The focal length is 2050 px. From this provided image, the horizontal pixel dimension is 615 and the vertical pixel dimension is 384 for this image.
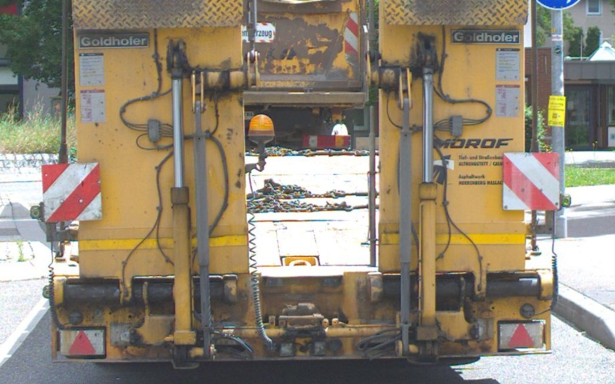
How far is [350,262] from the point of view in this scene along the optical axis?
10.6 m

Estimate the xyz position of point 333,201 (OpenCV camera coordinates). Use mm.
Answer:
(177, 68, 14050)

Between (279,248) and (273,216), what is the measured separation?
1.55 meters

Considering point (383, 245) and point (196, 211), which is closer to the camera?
point (196, 211)

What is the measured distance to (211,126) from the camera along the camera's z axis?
9828 millimetres

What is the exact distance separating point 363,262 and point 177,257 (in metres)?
1.09

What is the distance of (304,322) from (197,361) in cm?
60

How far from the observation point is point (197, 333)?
9883 mm

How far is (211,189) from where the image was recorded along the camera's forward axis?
9885mm

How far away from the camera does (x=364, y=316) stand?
10.3 metres

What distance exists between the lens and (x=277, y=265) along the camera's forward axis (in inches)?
406

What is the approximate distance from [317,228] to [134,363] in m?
1.87

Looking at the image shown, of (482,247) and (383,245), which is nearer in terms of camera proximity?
(482,247)

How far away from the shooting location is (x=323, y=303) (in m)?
10.2

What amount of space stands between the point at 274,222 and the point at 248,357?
2.01m

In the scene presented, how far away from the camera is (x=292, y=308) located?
33.7 ft

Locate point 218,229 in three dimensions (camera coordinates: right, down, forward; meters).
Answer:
(-0.43, 0.18, 9.85)

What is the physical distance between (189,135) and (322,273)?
115 cm

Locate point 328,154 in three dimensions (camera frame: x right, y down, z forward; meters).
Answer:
(0.19, -0.33, 18.33)

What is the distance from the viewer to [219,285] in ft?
32.5
